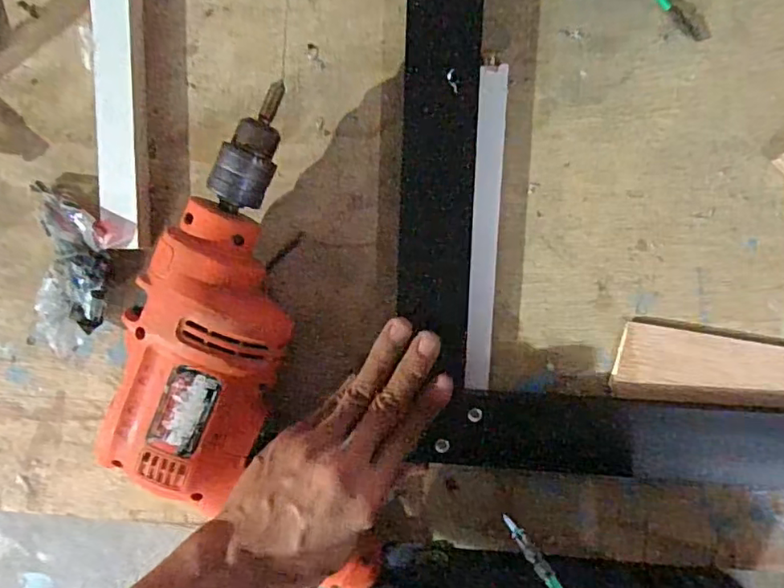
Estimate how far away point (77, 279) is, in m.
0.38
